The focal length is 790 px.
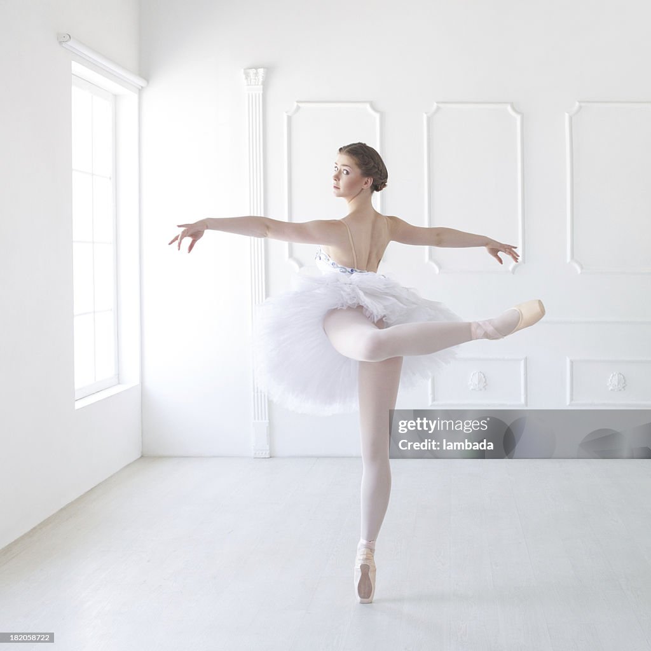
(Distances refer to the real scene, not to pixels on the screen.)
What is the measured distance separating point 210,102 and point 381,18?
123 cm

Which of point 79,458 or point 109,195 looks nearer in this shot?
point 79,458

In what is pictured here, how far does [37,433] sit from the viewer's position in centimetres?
382

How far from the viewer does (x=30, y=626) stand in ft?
8.65

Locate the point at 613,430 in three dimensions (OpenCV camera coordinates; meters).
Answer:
(1.86, 0.68, 5.07)

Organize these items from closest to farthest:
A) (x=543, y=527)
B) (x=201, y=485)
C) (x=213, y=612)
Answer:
(x=213, y=612) < (x=543, y=527) < (x=201, y=485)

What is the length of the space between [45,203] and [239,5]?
207cm

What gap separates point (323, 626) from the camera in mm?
2623

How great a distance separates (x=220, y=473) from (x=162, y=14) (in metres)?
2.98

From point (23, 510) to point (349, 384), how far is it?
5.75 ft

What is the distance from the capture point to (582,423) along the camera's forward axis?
5090 millimetres

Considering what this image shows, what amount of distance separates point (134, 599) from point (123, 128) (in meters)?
3.28

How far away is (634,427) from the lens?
5066 millimetres

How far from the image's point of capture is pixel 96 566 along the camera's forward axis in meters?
3.21

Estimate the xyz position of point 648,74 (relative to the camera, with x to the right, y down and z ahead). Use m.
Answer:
(2.03, -1.58, 4.95)

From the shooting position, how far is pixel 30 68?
3727 mm

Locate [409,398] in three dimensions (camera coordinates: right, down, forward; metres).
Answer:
(0.55, 0.48, 5.16)

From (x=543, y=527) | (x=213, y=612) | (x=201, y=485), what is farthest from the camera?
(x=201, y=485)

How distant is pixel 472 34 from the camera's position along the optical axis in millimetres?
5016

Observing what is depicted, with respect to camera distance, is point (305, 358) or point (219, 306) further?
point (219, 306)

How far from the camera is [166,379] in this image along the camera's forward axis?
5246 millimetres

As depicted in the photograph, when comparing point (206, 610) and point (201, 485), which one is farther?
point (201, 485)

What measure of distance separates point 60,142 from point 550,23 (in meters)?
3.11
